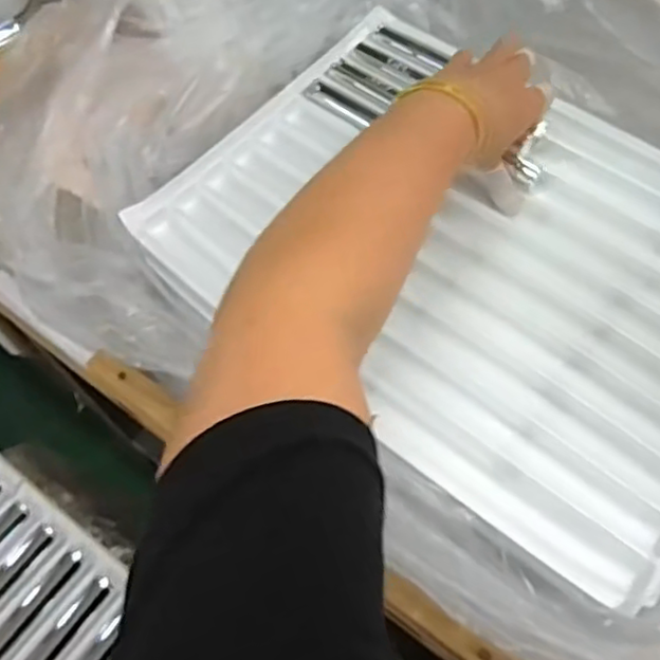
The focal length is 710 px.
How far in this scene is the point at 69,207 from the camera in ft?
1.988

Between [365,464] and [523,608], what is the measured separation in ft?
0.732

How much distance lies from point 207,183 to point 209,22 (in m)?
0.167

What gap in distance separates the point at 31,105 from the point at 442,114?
35.8 centimetres

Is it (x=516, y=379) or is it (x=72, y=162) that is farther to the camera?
(x=72, y=162)

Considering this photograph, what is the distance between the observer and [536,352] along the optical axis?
466 millimetres

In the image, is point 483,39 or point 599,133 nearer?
point 599,133

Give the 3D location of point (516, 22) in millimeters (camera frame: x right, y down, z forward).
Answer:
(152, -251, 560)

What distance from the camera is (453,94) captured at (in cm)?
41.6

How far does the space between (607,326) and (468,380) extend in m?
0.104

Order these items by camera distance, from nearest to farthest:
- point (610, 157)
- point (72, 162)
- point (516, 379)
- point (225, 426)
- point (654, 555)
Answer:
point (225, 426) → point (654, 555) → point (516, 379) → point (610, 157) → point (72, 162)

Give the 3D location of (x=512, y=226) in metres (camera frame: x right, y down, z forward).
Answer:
(0.133, -0.075, 0.508)

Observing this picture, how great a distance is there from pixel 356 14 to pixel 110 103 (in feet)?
0.745

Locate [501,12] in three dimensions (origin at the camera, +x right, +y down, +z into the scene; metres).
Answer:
(0.142, -0.263, 0.569)

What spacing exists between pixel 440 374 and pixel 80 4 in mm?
421

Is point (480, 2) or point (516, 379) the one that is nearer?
point (516, 379)

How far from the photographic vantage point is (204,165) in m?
0.550

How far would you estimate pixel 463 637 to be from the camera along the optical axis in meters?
0.426

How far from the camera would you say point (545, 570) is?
1.334 feet

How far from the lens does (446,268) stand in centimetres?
49.8

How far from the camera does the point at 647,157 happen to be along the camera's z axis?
0.533 m

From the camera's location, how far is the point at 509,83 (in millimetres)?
488

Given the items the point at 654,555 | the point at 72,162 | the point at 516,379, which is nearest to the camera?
the point at 654,555
